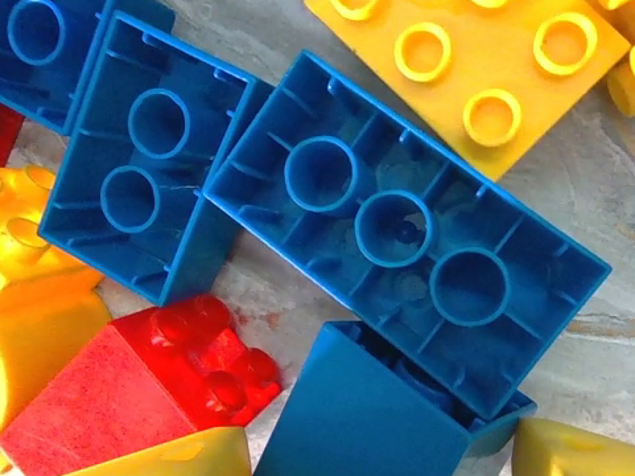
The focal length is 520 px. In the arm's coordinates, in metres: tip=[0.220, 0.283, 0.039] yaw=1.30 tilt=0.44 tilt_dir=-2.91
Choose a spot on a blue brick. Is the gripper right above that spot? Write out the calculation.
Blue brick: at (349, 464)
Spot straight below the gripper: (382, 448)
Gap right in the image ≈ -0.004 m
Gap up in the image ≈ 0.000 m
Image right, in the arm's axes = (cos(yaw), sin(yaw)) = (cos(1.30), sin(1.30)) = (0.267, 0.964)
Image up, in the arm's axes = (-sin(yaw), cos(yaw)) = (-0.964, 0.267)
Move = gap right × image right + gap up × image up = -0.004 × (0.267, 0.964) + 0.000 × (-0.964, 0.267) = (-0.001, -0.004) m
Goal = tip + move = (0.220, 0.283) + (-0.001, -0.004) = (0.219, 0.279) m
Distance to move = √((-0.001)² + (-0.004)²) = 0.004 m
Lined up (within 0.02 m)? 0.004 < 0.02, so yes
